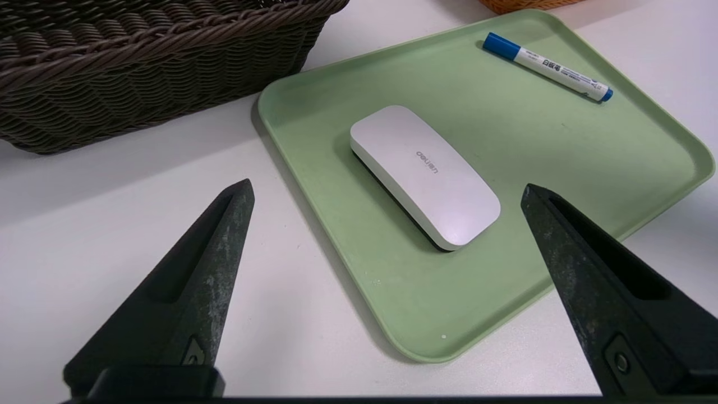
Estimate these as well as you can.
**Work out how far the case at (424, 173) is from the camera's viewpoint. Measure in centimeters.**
27.0 cm

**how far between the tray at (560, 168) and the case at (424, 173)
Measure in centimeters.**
15.0 cm

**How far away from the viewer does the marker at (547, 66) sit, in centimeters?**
38.0 cm

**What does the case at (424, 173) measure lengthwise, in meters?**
0.129 m

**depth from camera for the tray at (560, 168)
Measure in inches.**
13.0 in

